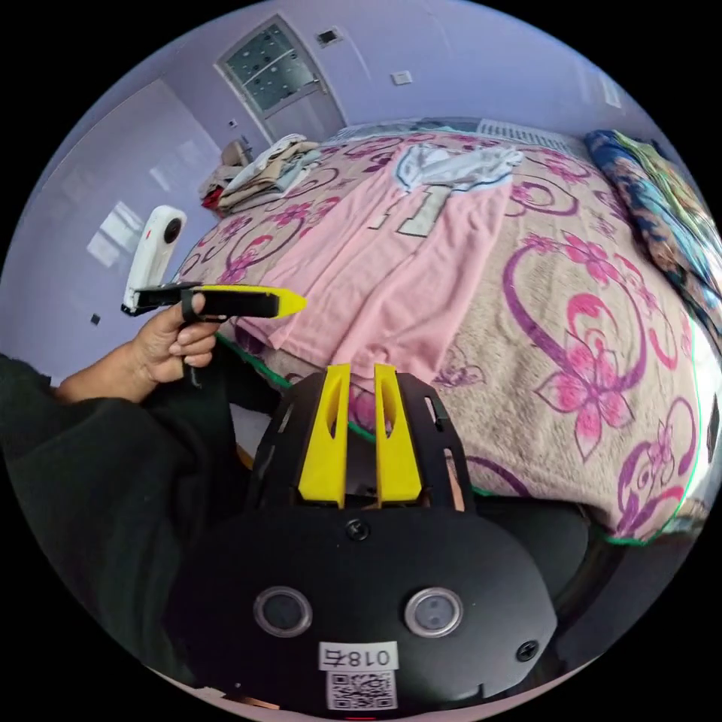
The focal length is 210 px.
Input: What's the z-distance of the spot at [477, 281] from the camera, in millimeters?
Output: 213 mm
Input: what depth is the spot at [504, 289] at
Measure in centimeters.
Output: 20.2 cm
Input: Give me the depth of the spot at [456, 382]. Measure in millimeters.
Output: 194 mm
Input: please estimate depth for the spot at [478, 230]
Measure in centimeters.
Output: 24.4 cm
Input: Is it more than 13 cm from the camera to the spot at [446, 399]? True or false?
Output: True
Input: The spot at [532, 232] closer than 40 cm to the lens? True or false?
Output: True
